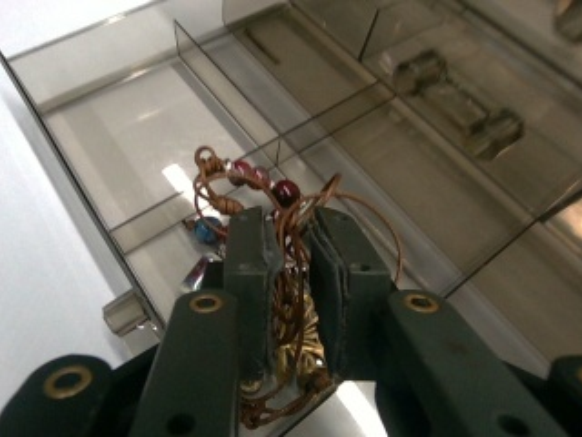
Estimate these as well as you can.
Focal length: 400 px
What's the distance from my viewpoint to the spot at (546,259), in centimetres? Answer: Estimated at 14.9 cm.
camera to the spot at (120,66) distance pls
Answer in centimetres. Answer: Maybe 16.7 cm.
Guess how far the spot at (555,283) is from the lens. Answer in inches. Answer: Around 5.7 in.
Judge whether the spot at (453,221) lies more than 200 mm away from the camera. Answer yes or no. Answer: no
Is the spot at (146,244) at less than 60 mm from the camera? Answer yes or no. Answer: no
